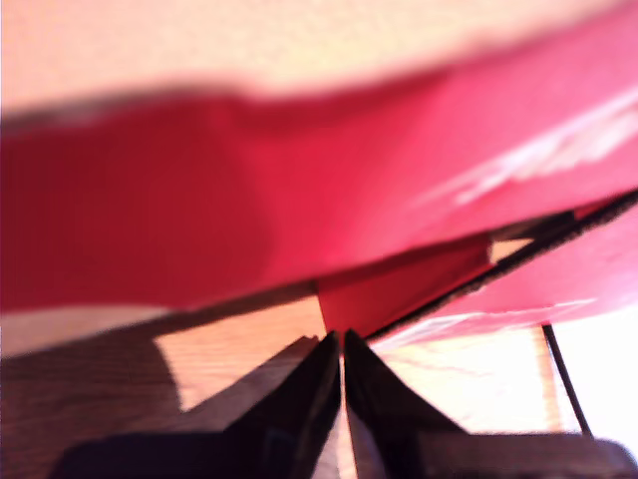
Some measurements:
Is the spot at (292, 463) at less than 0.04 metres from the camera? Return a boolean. False
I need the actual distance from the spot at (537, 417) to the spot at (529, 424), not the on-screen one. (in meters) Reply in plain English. 0.007 metres or so.
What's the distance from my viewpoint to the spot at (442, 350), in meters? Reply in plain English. Maybe 0.198 metres.
